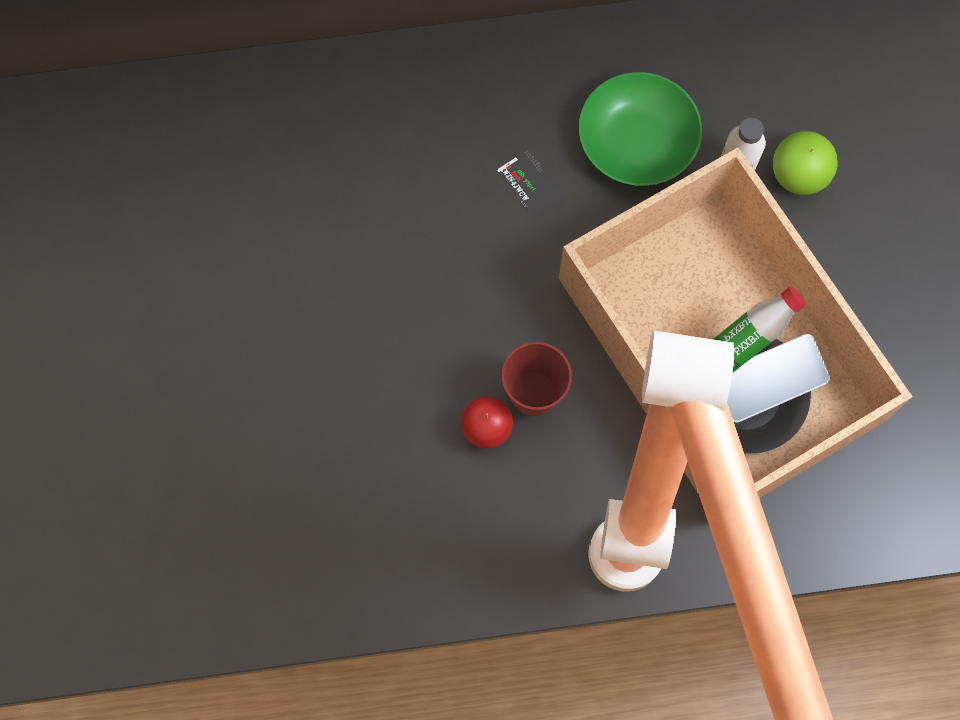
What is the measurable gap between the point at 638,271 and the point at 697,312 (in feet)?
0.309

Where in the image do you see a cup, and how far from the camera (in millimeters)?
(536, 377), 1970 millimeters

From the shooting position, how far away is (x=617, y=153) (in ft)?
6.748

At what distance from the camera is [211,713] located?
8.761 feet

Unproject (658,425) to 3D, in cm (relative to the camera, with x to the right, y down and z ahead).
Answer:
(17.6, 6.5, 150.6)

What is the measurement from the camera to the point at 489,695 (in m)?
2.679

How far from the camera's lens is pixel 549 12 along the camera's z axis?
2119mm

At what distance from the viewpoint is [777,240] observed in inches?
76.79

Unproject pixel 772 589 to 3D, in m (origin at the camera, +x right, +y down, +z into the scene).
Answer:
(0.276, 0.217, 1.445)

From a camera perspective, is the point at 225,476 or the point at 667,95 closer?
the point at 225,476

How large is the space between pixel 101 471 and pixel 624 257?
73.0 cm

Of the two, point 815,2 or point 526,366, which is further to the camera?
point 815,2

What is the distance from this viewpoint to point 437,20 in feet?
7.235

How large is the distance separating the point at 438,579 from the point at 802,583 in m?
0.453

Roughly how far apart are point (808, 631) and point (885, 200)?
964 millimetres

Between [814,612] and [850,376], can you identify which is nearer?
[850,376]

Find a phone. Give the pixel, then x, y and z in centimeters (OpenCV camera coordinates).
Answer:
(776, 377), at (37.4, 2.2, 193.1)

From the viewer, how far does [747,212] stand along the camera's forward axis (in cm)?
199.5

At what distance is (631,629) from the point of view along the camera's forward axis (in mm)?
2711
